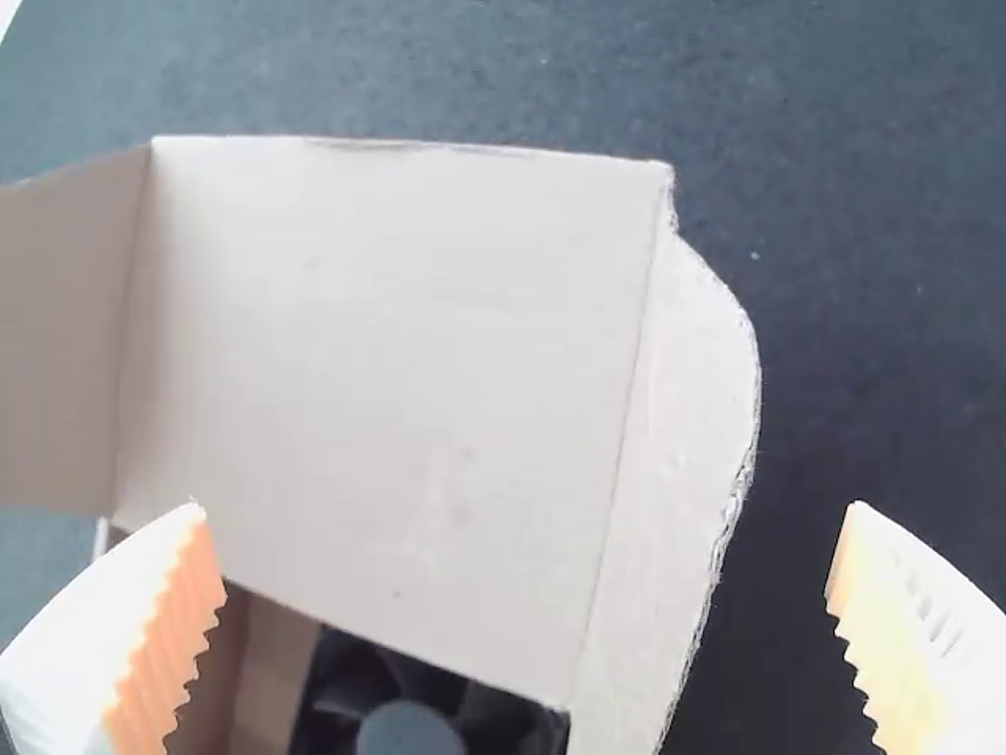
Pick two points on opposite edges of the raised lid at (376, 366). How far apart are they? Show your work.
Actual size ≈ 12.3 cm
Edges: (363, 636), (387, 141)
Size in pixels = √((387 − 363)² + (636 − 141)²) = 496 px
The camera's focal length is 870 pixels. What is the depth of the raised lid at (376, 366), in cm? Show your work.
Distance from the camera = focal length × actual size / size in pixels = 870 × 12.3 / 496 = 21.6 cm
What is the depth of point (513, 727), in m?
0.26
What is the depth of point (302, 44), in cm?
38.3
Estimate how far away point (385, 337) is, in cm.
20.3
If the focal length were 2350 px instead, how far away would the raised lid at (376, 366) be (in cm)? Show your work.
Distance from the camera = focal length × actual size / size in pixels = 2350 × 12.3 / 496 = 58.3 cm
